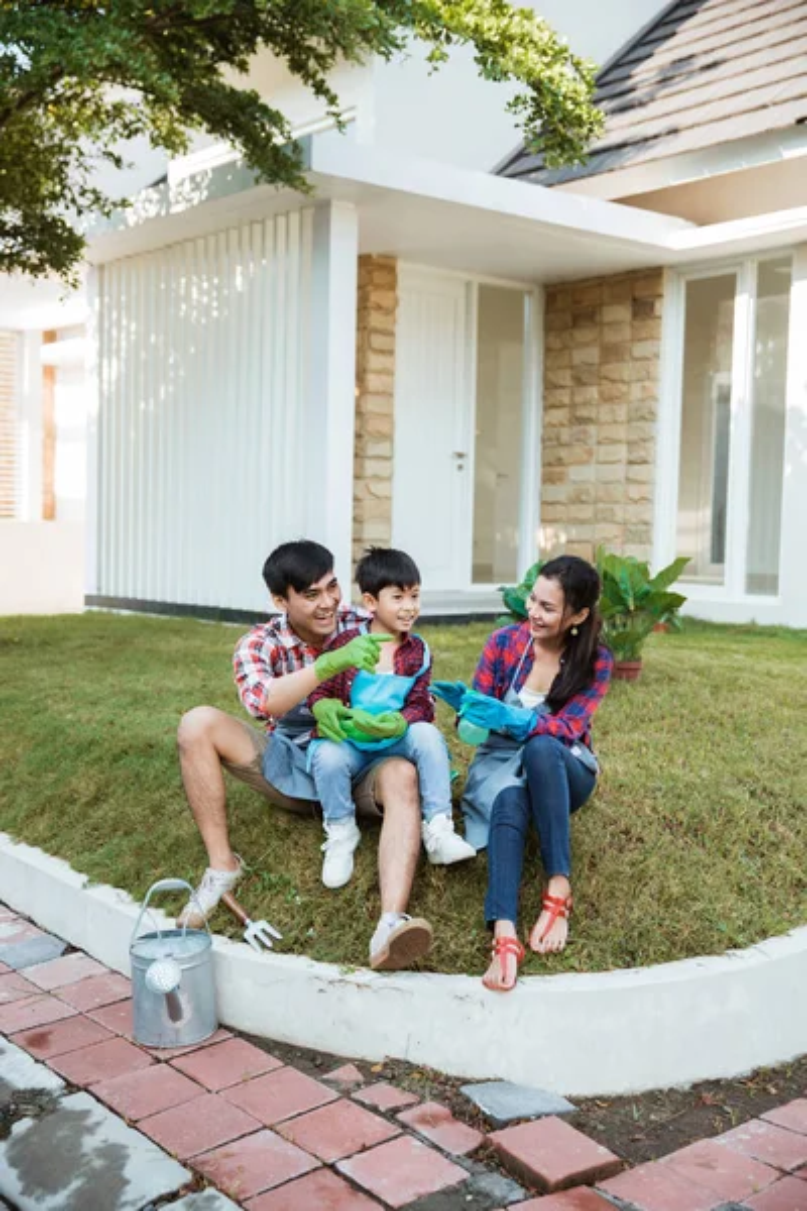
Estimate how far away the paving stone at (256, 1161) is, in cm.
271.3
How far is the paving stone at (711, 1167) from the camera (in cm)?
277.5
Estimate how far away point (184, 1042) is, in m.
3.334
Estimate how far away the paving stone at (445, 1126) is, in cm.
291.2
